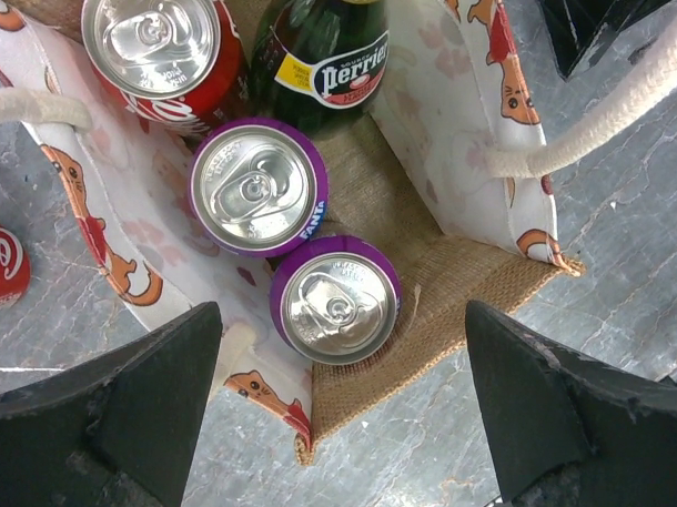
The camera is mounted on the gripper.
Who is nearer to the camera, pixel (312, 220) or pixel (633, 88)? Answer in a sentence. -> Of pixel (312, 220) and pixel (633, 88), the one in front from the camera's view is pixel (633, 88).
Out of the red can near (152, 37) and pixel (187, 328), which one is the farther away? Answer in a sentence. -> Comparing the red can near (152, 37) with pixel (187, 328), the object at greater depth is the red can near (152, 37).
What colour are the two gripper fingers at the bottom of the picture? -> Black
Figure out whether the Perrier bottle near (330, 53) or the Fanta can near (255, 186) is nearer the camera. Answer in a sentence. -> Between the Perrier bottle near (330, 53) and the Fanta can near (255, 186), the nearer to the camera turns out to be the Perrier bottle.
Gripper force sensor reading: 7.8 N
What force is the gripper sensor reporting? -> 7.8 N
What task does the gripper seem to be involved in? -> It seems to be putting drinks into a bag or taking them out.
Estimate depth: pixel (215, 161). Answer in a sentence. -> Seen from the camera, pixel (215, 161) lies at a depth of 7.2 inches.
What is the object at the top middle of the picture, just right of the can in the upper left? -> It is a green glass Perrier bottle.
